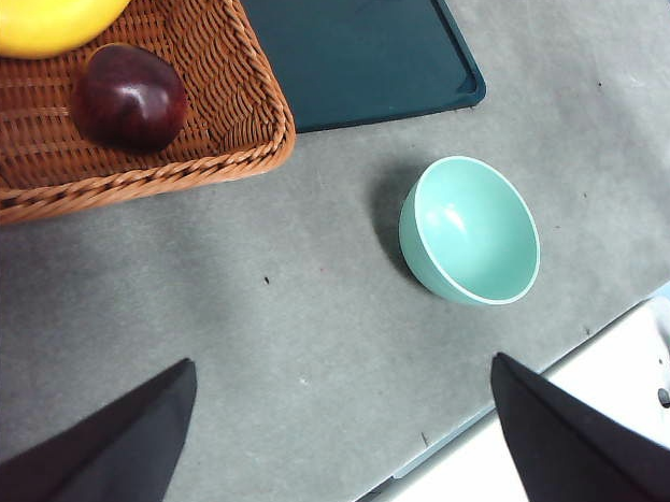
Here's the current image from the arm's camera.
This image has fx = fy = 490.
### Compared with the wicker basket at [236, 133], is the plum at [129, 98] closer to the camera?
Yes

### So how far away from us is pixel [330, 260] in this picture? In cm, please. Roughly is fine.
37 cm

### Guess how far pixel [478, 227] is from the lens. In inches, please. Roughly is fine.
17 in

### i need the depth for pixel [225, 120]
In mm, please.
337 mm

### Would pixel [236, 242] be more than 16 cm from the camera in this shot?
Yes

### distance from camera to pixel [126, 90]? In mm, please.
263 mm

